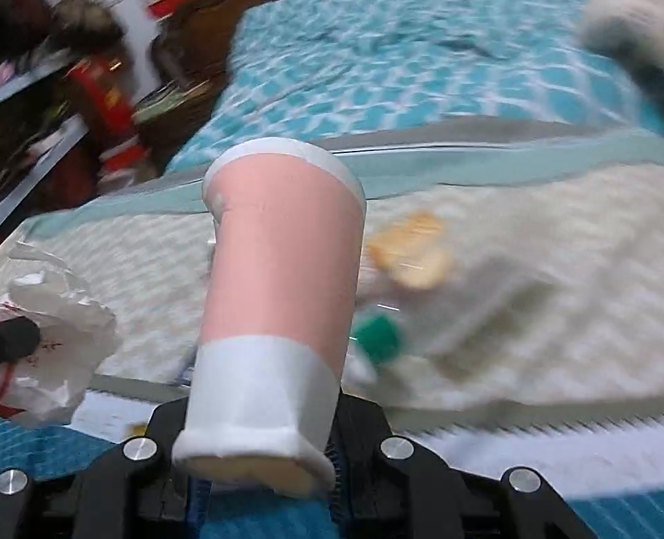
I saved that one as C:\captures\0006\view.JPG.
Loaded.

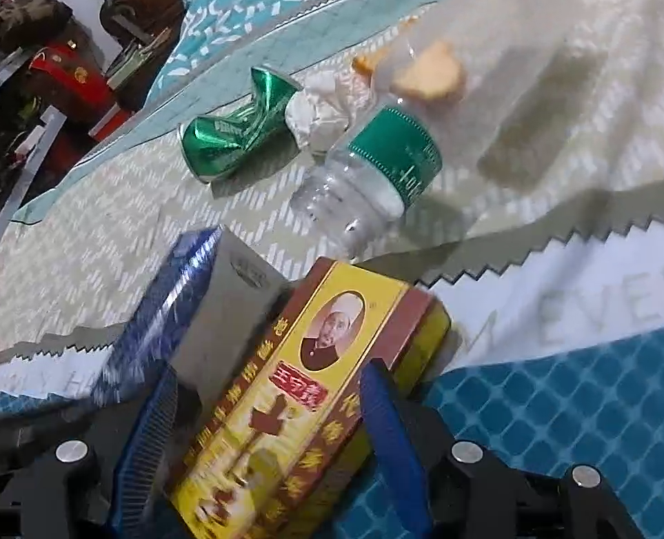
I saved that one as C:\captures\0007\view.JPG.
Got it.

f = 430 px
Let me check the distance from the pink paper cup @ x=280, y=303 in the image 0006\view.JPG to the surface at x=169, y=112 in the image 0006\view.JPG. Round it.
7 feet
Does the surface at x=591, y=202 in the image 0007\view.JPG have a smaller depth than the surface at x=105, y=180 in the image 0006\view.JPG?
yes
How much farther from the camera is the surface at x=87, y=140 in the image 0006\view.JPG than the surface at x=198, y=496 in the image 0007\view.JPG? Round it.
5 feet
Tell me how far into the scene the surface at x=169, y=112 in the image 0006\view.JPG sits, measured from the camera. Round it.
6 feet
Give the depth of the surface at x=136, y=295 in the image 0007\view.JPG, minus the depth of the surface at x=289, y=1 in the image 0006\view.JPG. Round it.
-5 feet
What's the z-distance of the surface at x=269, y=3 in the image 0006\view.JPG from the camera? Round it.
6 feet
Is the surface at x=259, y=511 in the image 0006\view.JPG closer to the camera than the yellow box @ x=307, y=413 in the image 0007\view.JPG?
no
